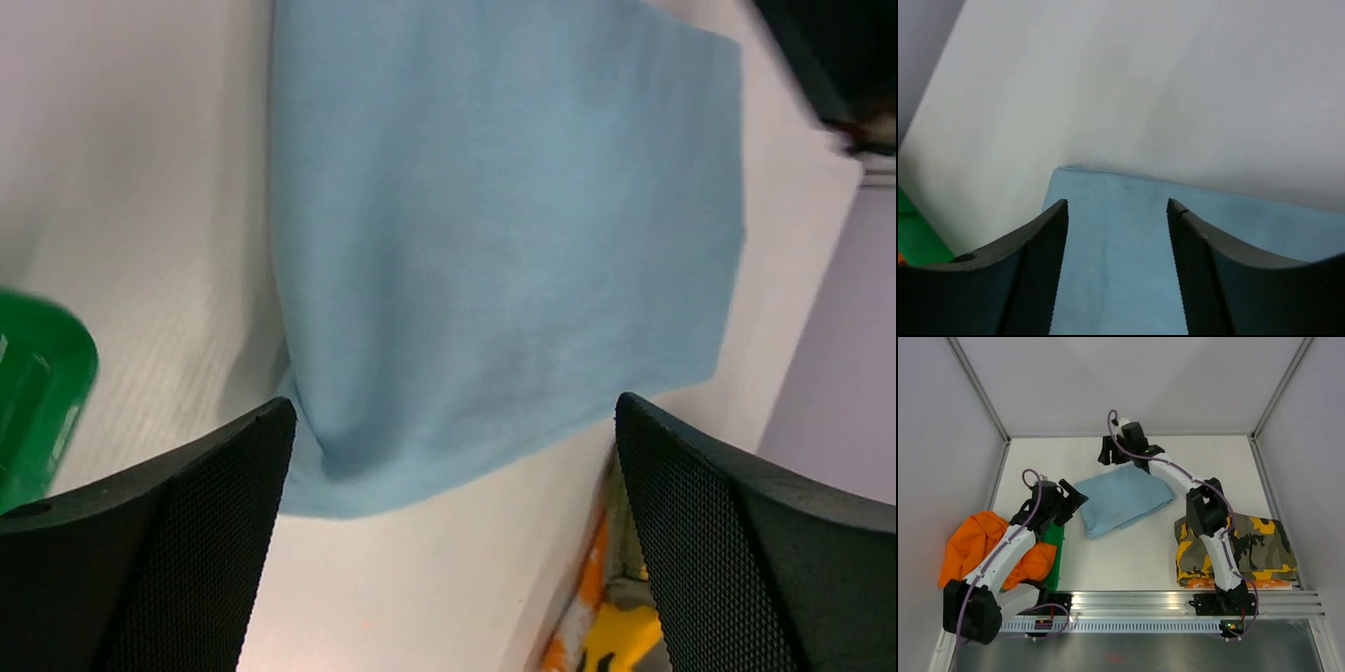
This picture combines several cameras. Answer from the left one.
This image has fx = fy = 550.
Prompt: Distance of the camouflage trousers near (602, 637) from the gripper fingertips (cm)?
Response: approx. 40.6 cm

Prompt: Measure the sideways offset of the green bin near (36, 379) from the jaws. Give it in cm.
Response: 11.8 cm to the left

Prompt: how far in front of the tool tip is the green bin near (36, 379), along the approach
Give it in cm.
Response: approx. 0.9 cm

